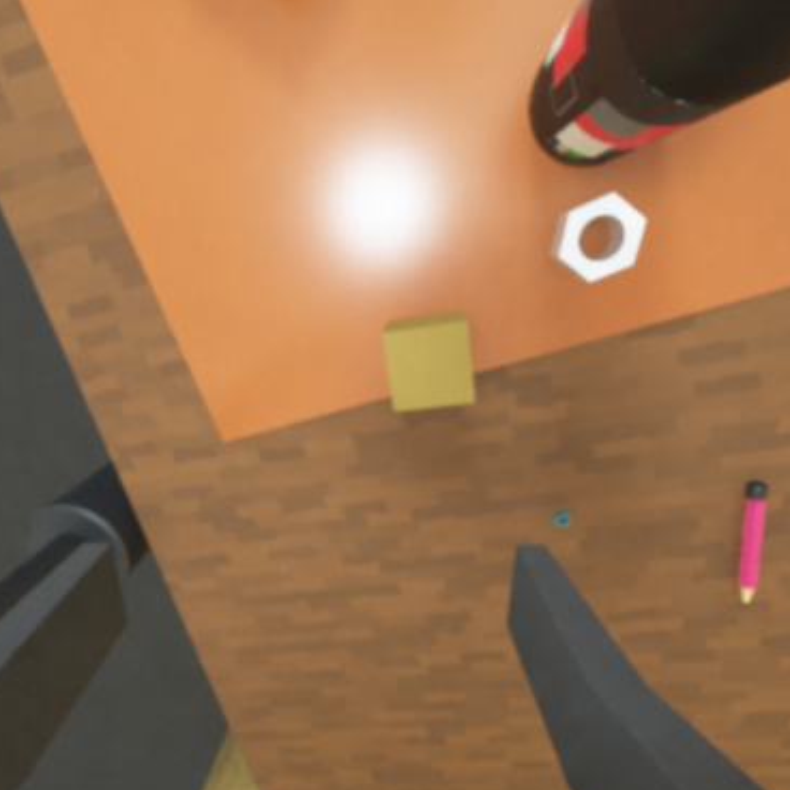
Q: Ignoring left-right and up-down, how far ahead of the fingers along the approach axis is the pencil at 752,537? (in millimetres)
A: 185 millimetres along the approach axis.
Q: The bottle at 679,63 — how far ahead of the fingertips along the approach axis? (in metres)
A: 0.072 metres forward.
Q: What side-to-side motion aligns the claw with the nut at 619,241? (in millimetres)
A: Best guess: 149 millimetres right.
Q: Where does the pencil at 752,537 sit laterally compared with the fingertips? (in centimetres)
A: Roughly 26.9 centimetres right.
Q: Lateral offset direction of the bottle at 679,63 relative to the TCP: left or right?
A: Right, judging by the image.
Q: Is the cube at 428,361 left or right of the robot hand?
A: Should be right.
